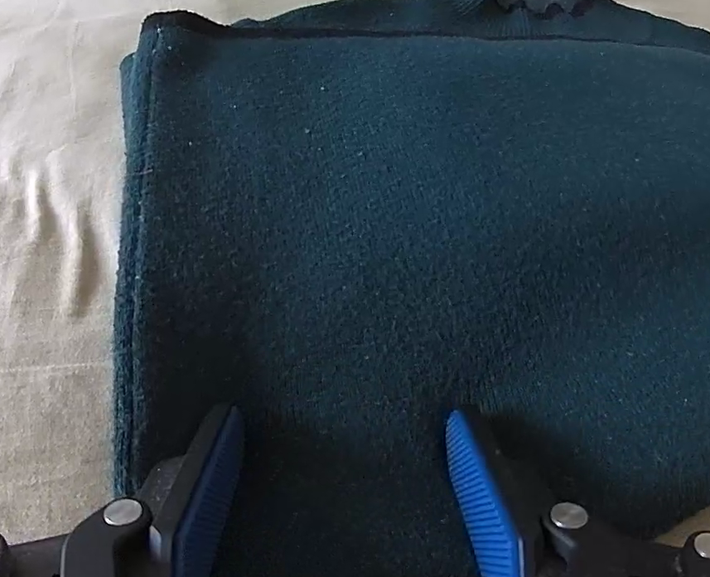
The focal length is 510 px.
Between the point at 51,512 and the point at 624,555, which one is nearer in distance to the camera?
the point at 624,555

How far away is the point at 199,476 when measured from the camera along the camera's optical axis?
8.5cm

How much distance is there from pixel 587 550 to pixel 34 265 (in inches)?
7.05

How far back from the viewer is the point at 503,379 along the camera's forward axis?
12.2 centimetres

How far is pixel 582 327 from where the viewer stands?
130 millimetres

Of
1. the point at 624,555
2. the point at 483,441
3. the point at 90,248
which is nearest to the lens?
the point at 624,555

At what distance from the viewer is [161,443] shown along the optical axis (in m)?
0.106

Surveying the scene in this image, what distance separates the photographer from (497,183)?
15.5 centimetres

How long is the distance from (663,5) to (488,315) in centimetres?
41.9

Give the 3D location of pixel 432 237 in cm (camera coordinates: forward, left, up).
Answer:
(14.4, -2.2, 1.4)

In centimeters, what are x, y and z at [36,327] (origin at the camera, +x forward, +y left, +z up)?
(13.7, 9.9, -1.2)

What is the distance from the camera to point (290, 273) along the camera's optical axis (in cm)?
13.6

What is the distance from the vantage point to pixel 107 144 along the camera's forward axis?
19.5 cm

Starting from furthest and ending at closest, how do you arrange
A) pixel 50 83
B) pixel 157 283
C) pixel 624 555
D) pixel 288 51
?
pixel 50 83, pixel 288 51, pixel 157 283, pixel 624 555

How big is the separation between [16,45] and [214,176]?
251 millimetres

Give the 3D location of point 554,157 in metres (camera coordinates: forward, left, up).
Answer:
(0.163, -0.069, 0.045)

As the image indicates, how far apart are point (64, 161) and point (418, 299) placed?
0.537 ft

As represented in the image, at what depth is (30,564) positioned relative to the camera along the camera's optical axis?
0.063 meters

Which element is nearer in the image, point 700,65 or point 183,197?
point 183,197

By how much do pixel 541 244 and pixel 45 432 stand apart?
0.150m

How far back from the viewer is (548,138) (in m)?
0.169

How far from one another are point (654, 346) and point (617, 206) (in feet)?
0.163

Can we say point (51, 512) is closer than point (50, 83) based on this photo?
Yes
